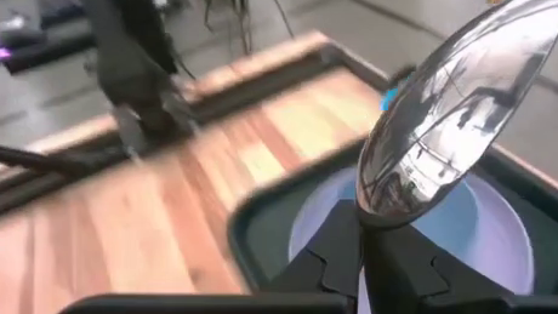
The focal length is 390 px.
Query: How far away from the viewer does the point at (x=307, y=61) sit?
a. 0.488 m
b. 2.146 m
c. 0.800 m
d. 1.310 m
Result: c
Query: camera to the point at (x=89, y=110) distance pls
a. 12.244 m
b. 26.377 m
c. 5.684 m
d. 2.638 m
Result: d
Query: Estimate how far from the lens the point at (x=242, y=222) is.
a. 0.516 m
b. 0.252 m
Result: a
